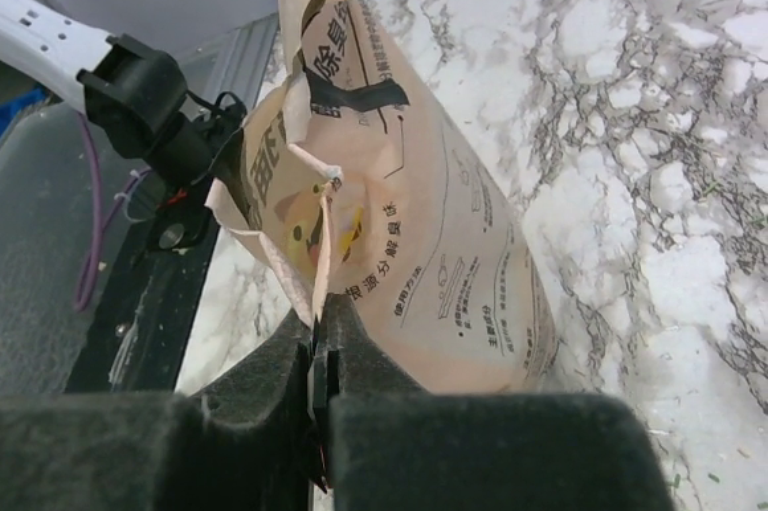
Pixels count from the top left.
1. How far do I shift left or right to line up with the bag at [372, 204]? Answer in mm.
16 mm right, roughly.
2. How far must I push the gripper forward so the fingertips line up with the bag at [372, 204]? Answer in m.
Roughly 0.035 m ahead of the tips.
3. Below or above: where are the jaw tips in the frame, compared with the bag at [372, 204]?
The jaw tips appear below the bag at [372, 204] in the frame.
